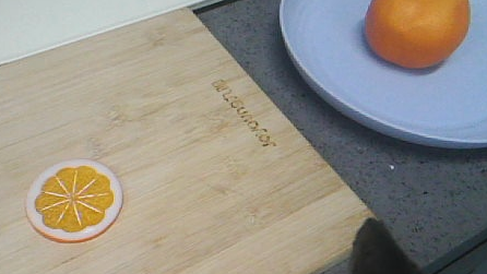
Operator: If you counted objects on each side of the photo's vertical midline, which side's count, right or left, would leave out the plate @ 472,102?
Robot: Left.
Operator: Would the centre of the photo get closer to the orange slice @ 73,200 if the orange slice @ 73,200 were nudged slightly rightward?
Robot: Yes.
